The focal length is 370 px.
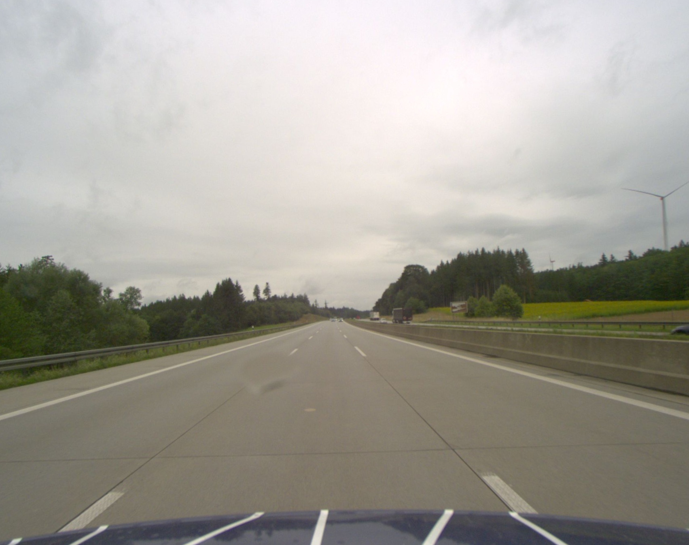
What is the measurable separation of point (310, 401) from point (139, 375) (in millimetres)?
7946

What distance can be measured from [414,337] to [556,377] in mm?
18418

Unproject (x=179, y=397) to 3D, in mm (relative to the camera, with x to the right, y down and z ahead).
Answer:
(-3921, 2942, 8191)

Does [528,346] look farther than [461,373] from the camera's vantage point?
Yes

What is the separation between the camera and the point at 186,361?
652 inches

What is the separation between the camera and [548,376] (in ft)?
32.7

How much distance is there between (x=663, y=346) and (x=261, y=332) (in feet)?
142

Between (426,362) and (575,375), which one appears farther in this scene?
(426,362)

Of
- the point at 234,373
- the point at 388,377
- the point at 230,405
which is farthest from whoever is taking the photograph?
the point at 234,373

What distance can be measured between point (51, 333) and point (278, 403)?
42.8m

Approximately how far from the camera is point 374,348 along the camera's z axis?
20.7 metres

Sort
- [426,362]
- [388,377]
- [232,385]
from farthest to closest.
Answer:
[426,362] → [388,377] → [232,385]

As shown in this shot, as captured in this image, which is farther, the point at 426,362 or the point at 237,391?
the point at 426,362

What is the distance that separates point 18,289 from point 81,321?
24.6ft

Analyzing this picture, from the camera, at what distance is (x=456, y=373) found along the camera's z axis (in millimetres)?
10825

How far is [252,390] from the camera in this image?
28.9ft

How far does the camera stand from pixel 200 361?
1627cm

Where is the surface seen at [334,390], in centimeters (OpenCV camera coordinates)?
(-25, 285, 855)

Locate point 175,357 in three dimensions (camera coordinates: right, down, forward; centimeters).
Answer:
(-883, 444, 1831)

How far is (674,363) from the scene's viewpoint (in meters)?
7.09

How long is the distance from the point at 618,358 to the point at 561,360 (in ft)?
6.81

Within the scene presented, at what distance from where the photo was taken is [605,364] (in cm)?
881

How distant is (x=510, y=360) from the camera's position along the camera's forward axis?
13.1 m
